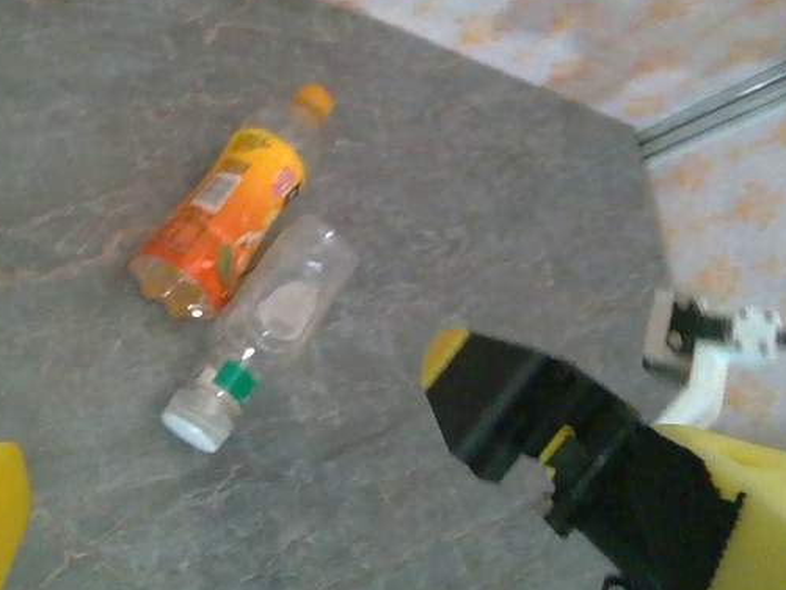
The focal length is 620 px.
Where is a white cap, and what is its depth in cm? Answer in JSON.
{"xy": [196, 418], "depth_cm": 35.4}
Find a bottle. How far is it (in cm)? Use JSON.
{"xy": [190, 267], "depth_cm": 36.0}
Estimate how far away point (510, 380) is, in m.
0.263
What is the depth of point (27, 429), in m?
0.346
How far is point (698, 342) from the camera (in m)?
0.270
